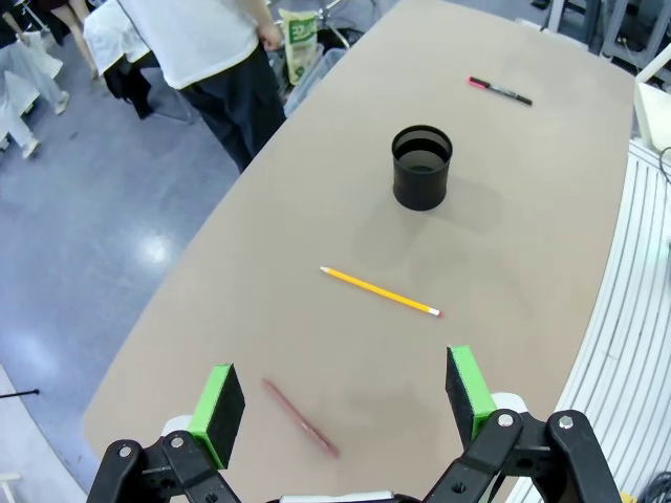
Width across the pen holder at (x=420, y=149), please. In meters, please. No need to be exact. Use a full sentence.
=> The breadth of the pen holder at (x=420, y=149) is about 0.07 m.
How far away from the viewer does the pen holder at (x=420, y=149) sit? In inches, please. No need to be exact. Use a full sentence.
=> The distance from the camera to the pen holder at (x=420, y=149) is 21 in.
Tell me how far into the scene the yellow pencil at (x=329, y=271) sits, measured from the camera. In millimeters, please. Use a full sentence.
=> The range from the camera to the yellow pencil at (x=329, y=271) is 544 mm.
